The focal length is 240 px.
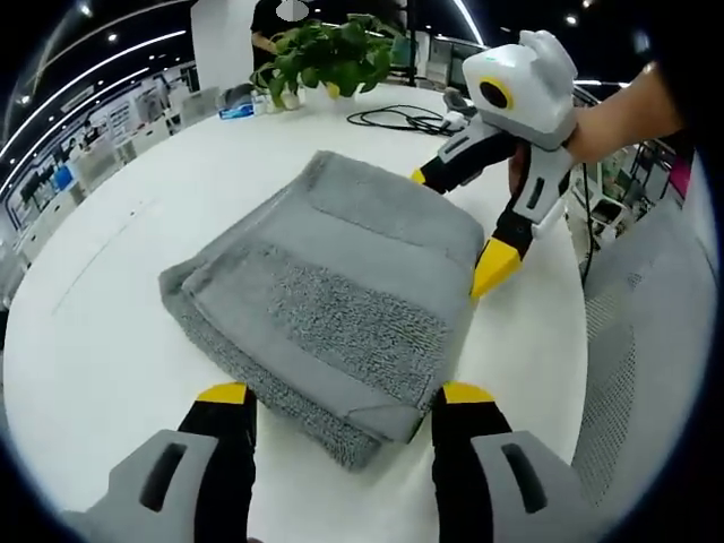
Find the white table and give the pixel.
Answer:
(102, 339)

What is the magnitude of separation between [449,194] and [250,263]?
9.29 inches

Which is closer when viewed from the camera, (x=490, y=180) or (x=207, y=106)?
(x=490, y=180)

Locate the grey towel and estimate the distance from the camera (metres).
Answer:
(328, 300), 0.123 metres

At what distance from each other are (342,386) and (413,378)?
0.032 m

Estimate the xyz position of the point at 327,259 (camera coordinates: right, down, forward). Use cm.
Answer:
(-1.6, -0.9, 14.1)

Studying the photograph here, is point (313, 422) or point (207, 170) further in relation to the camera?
point (207, 170)

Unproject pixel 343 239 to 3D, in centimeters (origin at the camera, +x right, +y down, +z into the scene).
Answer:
(-0.8, -2.3, 15.4)

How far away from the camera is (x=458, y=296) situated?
0.412 feet

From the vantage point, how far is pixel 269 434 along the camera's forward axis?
0.350ft

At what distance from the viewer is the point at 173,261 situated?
191 millimetres

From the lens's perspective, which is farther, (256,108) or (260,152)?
(256,108)

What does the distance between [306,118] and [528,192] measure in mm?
564

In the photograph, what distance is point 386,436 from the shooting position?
8.4 centimetres

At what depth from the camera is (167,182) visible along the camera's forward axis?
31.8 cm

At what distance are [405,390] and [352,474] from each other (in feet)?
0.197

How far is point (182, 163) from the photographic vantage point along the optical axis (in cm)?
37.6

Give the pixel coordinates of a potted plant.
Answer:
(328, 62)

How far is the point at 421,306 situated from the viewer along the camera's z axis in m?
0.118

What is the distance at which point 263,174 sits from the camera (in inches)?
11.57
